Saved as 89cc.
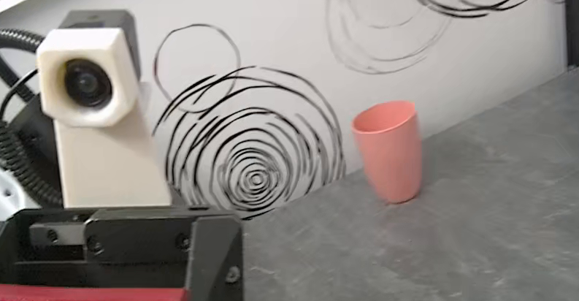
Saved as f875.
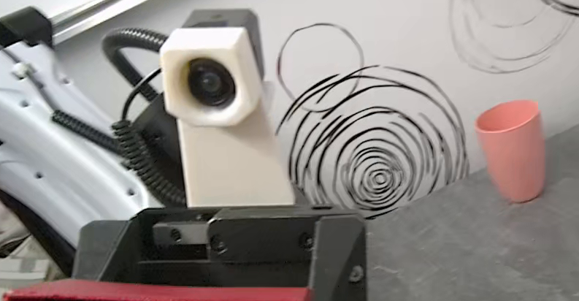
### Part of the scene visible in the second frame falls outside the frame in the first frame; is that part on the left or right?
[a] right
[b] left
[b]

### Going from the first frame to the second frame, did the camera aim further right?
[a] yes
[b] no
[b]

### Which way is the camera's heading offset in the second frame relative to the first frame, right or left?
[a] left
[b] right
[a]

